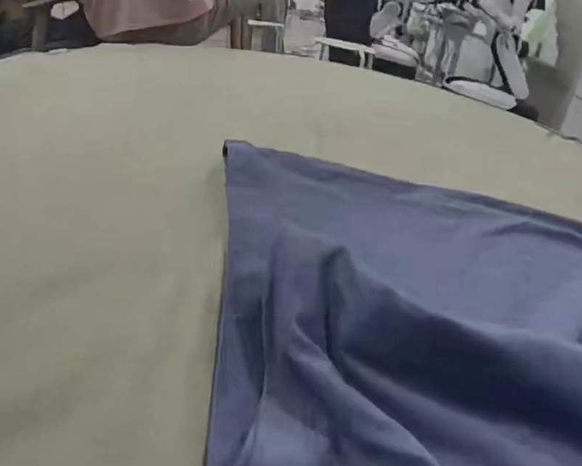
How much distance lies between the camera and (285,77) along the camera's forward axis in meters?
0.693

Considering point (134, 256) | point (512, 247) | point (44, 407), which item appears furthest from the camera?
point (512, 247)

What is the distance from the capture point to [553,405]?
0.486 ft

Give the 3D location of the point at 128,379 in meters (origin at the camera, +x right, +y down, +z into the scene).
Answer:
(-0.061, 0.053, 0.141)

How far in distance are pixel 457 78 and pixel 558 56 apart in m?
0.991

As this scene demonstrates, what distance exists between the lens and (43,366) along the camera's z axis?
0.139m

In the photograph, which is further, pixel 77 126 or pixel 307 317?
pixel 77 126

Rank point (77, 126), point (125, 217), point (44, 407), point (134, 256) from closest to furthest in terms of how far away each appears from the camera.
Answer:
point (44, 407), point (134, 256), point (125, 217), point (77, 126)

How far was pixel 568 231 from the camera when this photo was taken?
0.322 m

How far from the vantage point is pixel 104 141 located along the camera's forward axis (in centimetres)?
34.8

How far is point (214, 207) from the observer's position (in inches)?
10.20

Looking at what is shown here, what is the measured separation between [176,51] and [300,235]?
0.810 m

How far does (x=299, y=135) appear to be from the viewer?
16.08 inches

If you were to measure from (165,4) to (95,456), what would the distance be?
1.317 metres

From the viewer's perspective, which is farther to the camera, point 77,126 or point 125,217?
point 77,126

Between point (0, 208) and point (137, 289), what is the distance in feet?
0.466

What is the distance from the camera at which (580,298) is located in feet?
0.779

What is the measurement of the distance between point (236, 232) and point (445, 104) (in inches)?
27.57

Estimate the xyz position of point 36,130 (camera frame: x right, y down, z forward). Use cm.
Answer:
(-25.4, -12.3, 37.9)

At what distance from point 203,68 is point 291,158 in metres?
0.464

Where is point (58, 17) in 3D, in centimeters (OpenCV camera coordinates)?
(-80.7, -87.4, 130.6)

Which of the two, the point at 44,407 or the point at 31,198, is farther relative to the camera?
the point at 31,198

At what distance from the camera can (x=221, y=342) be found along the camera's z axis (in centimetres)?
16.3
